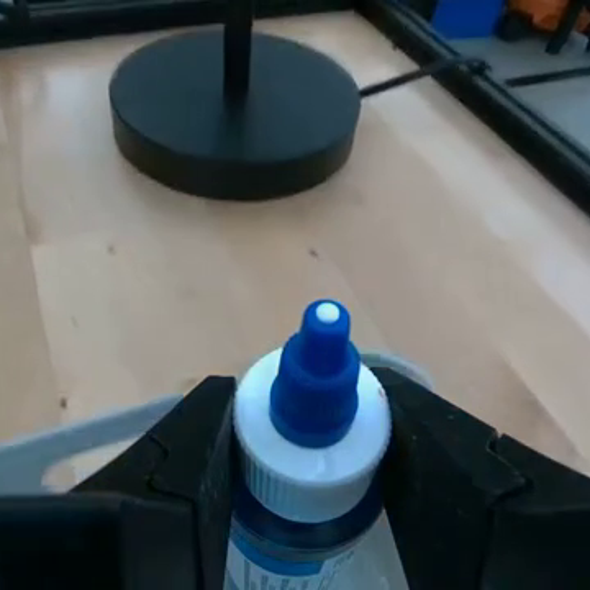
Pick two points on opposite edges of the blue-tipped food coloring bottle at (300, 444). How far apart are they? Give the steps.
True size ≈ 2.2 cm
Endpoints: (238, 442), (384, 449)
Size in the image = √((384 - 238)² + (449 - 442)²) = 146 px
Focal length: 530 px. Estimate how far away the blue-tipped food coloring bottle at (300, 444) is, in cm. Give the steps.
Distance = focal length × true size / size in the image = 530 × 2.2 / 146 = 8.0 cm
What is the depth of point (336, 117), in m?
0.304
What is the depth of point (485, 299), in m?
0.260
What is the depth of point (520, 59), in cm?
222.8
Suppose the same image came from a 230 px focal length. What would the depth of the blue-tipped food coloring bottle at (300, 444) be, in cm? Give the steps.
Distance = focal length × true size / size in the image = 230 × 2.2 / 146 = 3.5 cm
